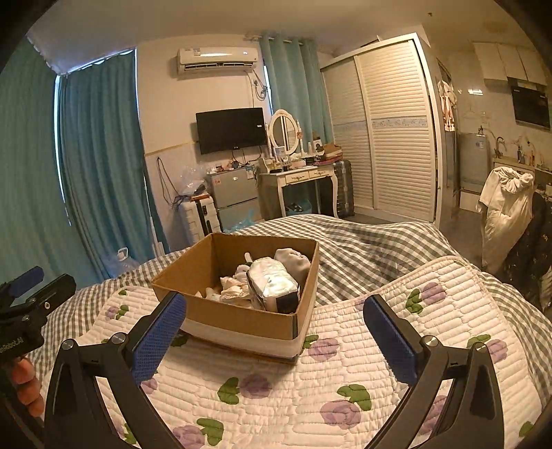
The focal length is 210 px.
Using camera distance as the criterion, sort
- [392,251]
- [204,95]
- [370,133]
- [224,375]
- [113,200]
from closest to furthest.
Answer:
[224,375] → [392,251] → [113,200] → [204,95] → [370,133]

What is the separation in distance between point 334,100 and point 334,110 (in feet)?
0.45

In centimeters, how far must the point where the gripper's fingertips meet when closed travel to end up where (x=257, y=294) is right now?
11.9

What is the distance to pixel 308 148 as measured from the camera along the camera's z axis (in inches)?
95.02

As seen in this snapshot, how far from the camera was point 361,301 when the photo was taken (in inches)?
13.35

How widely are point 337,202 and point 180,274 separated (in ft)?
7.60

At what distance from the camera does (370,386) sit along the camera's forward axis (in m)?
0.19

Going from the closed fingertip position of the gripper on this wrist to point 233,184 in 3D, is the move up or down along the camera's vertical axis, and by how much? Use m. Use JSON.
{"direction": "up", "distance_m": 0.452}

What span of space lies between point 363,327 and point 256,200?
1.76 m

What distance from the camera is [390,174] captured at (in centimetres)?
203.5

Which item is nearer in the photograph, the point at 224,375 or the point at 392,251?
the point at 224,375

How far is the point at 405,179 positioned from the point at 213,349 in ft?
7.51

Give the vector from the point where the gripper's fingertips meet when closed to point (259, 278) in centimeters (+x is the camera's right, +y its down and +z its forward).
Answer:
(-2.0, 2.1, 12.8)

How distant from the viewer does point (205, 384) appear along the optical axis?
0.740 ft

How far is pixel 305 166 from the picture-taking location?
2.11 metres

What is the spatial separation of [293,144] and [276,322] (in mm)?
2395

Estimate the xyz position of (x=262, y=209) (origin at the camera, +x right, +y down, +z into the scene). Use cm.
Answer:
(-13.7, -23.5, 216.7)

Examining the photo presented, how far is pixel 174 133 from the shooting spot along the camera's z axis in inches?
68.98

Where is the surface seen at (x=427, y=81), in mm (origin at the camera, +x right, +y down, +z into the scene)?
(1419, -1404, 1208)

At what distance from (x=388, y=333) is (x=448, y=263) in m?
0.33

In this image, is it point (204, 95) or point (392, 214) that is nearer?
point (204, 95)

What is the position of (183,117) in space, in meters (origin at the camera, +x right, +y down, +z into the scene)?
(-0.907, -1.132, 1.746)

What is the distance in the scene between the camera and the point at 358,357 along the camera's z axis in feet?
0.80

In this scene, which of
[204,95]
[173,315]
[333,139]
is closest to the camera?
[173,315]

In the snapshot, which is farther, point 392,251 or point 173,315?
point 392,251

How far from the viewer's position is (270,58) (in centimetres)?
190.4

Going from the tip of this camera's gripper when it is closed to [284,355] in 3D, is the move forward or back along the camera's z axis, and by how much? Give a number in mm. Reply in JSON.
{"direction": "forward", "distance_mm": 117}
